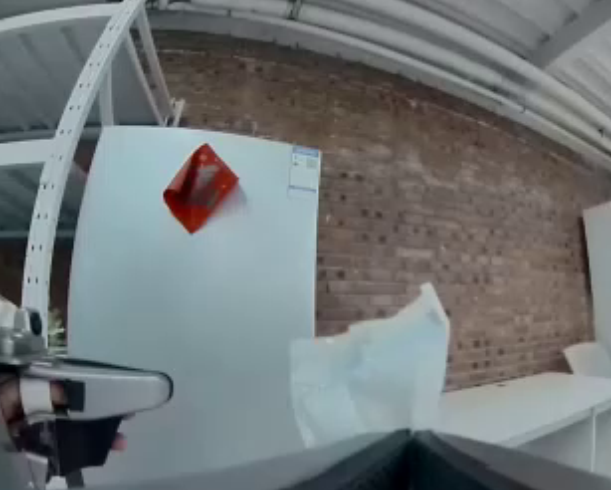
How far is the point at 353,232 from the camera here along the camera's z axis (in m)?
1.386

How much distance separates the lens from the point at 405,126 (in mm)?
1583

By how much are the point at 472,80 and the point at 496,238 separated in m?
1.017

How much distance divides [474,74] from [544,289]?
143.4 cm

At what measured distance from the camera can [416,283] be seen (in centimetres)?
136.8

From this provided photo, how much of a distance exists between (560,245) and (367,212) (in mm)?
1473

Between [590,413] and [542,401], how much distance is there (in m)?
0.212

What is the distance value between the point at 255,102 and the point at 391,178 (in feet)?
2.502

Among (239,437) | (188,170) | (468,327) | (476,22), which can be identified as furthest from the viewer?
(476,22)

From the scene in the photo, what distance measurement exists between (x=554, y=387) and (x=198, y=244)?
1608mm

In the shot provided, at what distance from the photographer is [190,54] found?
1514 mm

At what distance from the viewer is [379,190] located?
1.457m

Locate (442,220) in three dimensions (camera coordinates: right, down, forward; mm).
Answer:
(709, -147, 1472)

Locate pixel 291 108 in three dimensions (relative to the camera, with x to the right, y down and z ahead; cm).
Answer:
(-9.3, -67.2, 150.5)

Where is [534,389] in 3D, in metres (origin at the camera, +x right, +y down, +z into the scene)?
(1.058, 0.698, 1.043)

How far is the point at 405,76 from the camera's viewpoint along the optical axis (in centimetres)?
168.5

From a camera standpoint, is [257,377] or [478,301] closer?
[257,377]

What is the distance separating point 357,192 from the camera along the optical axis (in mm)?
1436

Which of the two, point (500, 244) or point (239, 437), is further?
point (500, 244)

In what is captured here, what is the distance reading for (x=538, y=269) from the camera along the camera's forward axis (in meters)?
1.509

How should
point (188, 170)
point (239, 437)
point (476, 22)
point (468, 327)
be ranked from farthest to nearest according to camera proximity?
point (476, 22)
point (468, 327)
point (188, 170)
point (239, 437)

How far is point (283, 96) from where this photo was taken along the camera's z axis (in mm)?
1516

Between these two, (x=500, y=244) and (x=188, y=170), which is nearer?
(x=188, y=170)
